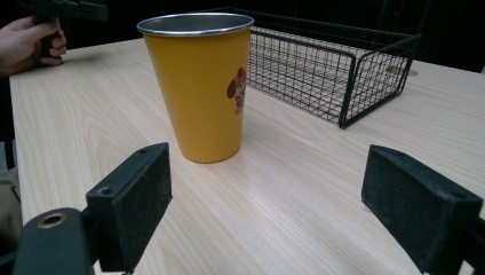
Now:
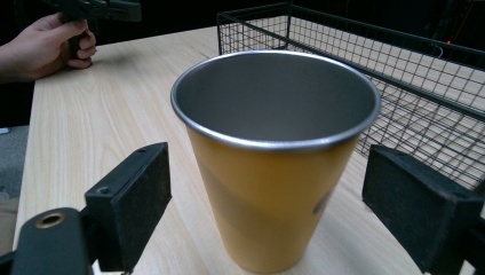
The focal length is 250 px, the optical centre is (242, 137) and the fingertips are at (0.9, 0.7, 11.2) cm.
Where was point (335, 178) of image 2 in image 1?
[239, 62]
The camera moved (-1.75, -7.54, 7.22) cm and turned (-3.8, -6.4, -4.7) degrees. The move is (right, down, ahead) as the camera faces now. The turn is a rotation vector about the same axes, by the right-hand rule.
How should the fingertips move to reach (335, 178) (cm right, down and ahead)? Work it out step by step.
Match in image 1: (239, 62)
Lens distortion: small
Corrected for the turn = (239, 62) rotated by (3.8, 6.4, 4.7) degrees = (274, 44)
Parallax in y = 44 - 178 = -134 px
Pixels from centre = 44 - 137 = -93 px
Depth = (focal length * move down - pixels from centre * move ahead) / parallax = (250 * (-7.54) - (-93) * 7.22) / (-134) = (-1885 - (-671.46)) / (-134) = -1213.54 / (-134) = 9.1 cm
Right of the camera = (x - centre x) * depth / focal length = (335 - 242) * 9.1 / 250 = 3.4 cm
Down from the camera = (y - centre y) * depth / focal length = (178 - 137) * 9.1 / 250 = 1.5 cm
Offset = (right, down, depth) - fingertips = (3.4, 1.5, 9.1) - (0.9, 0.7, 11.2) = (2.5, 0.8, -2.1) cm
Is that point where the fingertips would close? maybe
